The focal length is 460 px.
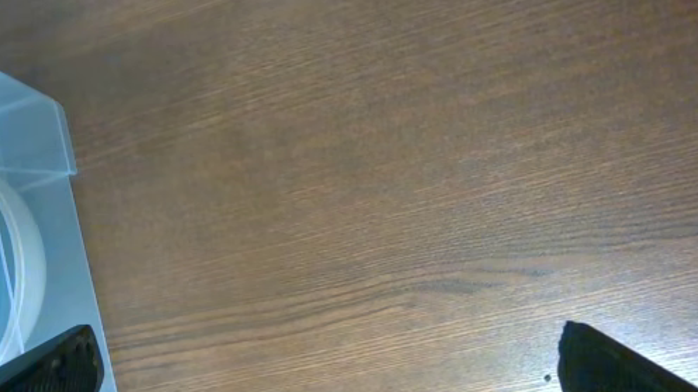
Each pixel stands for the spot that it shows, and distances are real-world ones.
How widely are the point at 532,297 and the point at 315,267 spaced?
0.520 ft

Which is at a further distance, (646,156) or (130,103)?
(130,103)

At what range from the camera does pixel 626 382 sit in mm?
76

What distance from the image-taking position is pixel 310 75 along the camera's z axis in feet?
1.174

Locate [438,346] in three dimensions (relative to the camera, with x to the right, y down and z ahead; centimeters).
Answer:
(6.5, 11.0, 34.1)

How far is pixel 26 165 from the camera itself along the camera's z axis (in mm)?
321

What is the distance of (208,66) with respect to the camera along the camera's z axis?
0.365 meters

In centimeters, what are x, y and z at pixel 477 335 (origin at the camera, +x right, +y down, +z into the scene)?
(9.2, 10.1, 33.9)

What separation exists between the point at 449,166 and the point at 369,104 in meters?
0.077

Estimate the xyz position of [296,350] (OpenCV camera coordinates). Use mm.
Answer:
(-41, 118, 349)

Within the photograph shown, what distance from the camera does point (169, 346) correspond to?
1.174 feet

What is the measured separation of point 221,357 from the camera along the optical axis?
0.354 meters

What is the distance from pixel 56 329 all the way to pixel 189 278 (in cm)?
10.7

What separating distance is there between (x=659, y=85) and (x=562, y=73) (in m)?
0.066

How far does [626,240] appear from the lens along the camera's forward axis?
13.15 inches

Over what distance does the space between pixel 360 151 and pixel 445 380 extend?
0.590ft

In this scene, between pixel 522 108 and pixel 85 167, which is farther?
pixel 85 167

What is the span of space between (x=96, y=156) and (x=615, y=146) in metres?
0.405

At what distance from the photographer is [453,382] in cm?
33.9

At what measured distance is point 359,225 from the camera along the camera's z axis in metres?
0.350

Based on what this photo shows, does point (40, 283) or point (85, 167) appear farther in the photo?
point (85, 167)
